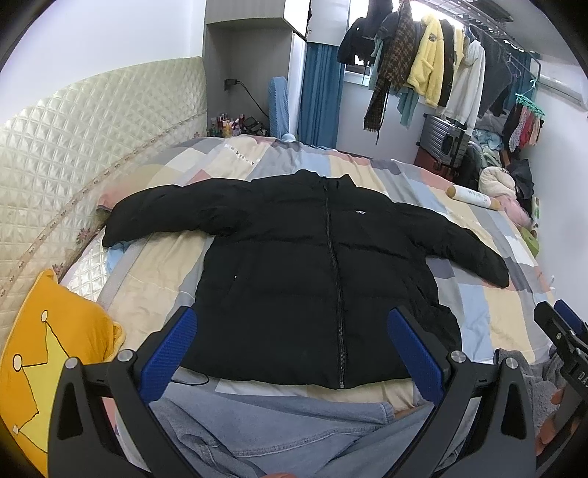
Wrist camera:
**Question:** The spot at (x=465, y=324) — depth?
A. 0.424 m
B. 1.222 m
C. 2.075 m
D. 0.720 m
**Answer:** A. 0.424 m

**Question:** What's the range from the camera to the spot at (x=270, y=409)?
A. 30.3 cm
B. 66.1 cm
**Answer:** A. 30.3 cm

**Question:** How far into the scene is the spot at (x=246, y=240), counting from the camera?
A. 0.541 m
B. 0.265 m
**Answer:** A. 0.541 m

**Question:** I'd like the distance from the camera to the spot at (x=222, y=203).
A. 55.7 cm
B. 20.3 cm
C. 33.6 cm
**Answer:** A. 55.7 cm

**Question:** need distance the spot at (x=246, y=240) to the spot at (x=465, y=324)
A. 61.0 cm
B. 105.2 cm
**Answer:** A. 61.0 cm

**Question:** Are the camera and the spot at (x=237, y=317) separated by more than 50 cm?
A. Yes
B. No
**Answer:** B. No

